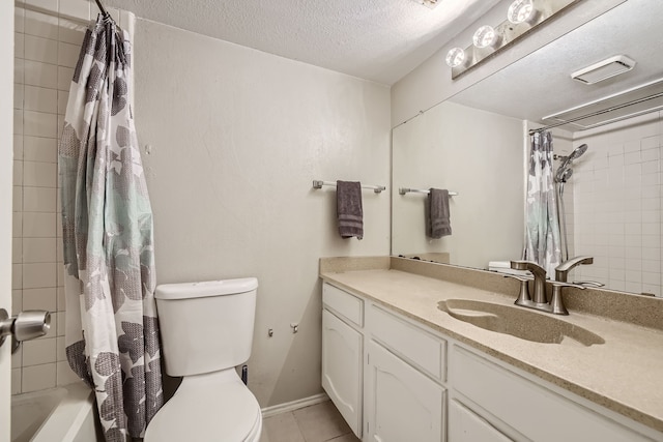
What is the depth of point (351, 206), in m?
1.687
